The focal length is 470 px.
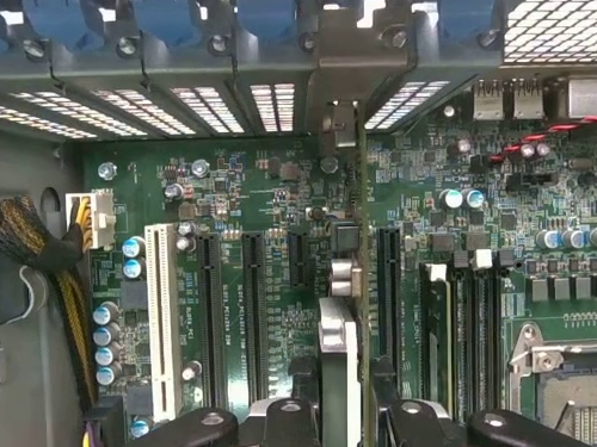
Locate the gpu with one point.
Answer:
(338, 342)

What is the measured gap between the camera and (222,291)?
216 mm

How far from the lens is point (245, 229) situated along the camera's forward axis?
0.707 feet

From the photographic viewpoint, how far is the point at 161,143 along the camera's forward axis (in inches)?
8.39

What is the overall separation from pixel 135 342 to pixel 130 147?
0.089m

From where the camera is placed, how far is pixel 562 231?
0.217 metres

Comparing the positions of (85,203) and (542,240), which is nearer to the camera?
(85,203)

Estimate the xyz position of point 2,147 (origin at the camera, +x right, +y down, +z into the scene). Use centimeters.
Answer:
(-10.3, -2.7, 16.5)

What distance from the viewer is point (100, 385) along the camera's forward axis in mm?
215

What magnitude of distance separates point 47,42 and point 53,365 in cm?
14.2

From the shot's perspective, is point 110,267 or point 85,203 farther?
point 110,267

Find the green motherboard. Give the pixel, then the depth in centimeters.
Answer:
(504,212), 21.6 centimeters

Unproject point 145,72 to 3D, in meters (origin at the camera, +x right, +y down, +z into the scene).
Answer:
(-0.035, -0.034, 0.106)

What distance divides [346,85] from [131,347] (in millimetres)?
159

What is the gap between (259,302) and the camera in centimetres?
21.5

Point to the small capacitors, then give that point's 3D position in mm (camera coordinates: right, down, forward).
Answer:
[131,266], at (-73, 19, 209)

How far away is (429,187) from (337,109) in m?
0.091

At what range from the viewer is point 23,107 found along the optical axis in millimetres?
134

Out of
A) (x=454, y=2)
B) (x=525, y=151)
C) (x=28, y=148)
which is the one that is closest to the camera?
(x=454, y=2)

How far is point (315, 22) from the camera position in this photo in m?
0.104
